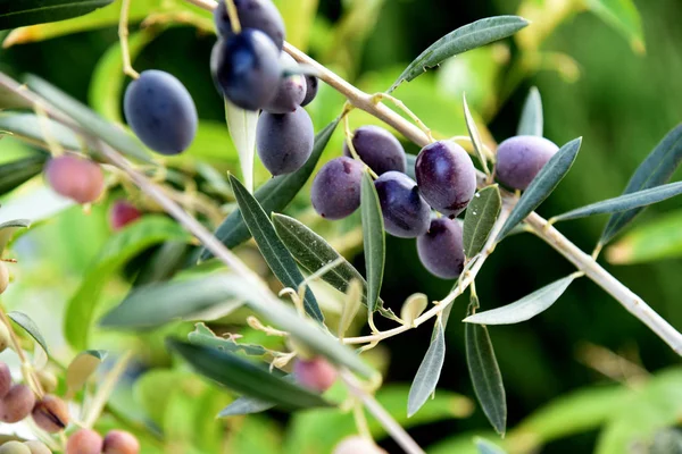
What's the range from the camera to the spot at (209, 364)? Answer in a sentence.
The spot at (209, 364) sits about 29.0 cm away.

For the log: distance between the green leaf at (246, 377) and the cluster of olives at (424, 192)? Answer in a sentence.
My estimate is 10.3 cm.

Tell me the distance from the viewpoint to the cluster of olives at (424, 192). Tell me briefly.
37.2 cm from the camera.

